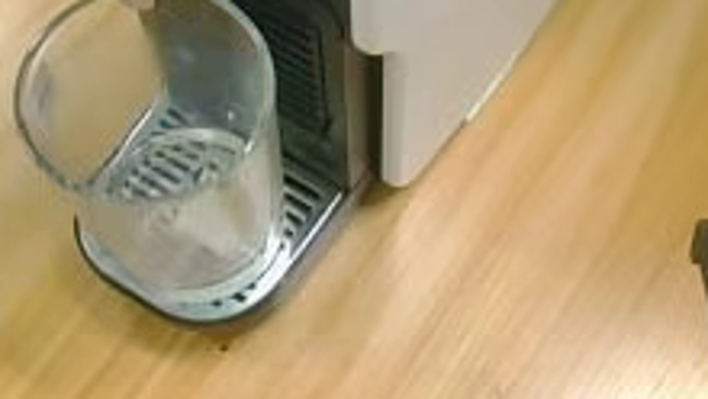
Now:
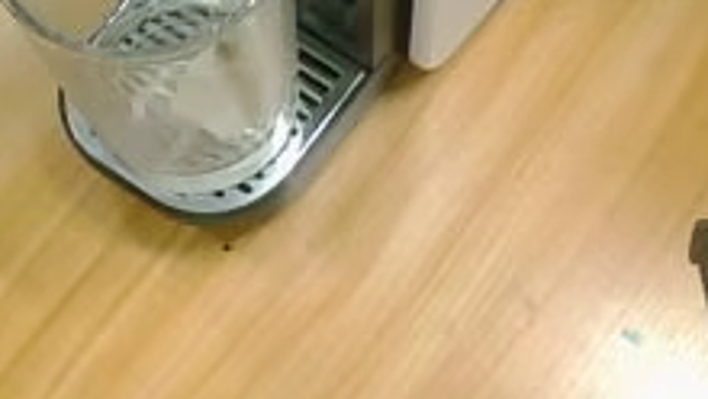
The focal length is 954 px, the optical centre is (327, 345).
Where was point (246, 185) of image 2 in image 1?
[240, 294]
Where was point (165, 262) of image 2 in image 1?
[169, 363]
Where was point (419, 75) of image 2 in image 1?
[391, 192]
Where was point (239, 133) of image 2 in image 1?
[235, 250]
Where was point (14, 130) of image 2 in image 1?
[33, 247]
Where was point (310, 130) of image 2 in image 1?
[297, 244]
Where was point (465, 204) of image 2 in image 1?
[436, 303]
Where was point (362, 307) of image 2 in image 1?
[346, 398]
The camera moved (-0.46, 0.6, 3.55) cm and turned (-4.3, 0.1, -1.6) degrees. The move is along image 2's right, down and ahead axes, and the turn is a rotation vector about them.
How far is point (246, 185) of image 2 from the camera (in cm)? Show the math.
Same point in image 1: (240, 294)
Lens distortion: small
With the camera's turn undone = (240, 294) rotated by (4.3, -0.1, 1.6) degrees = (240, 219)
Disparity in y = 219 - 185 = 34 px
Pixels from centre = 219 - 345 = -126 px
Depth = (focal length * move down - pixels from centre * move ahead) / disparity = (954 * 0.6 - (-126) * 3.55) / 34 = (572.4 - (-447.3)) / 34 = 1019.7 / 34 = 30.0 cm
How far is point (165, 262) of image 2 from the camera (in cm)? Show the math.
Same point in image 1: (169, 363)
Lens distortion: small
With the camera's turn undone = (169, 363) rotated by (4.3, -0.1, 1.6) degrees = (168, 287)
Disparity in y = 287 - 262 = 25 px
Pixels from centre = 287 - 345 = -58 px
Depth = (focal length * move down - pixels from centre * move ahead) / disparity = (954 * 0.6 - (-58) * 3.55) / 25 = (572.4 - (-205.9)) / 25 = 778.3 / 25 = 31.1 cm
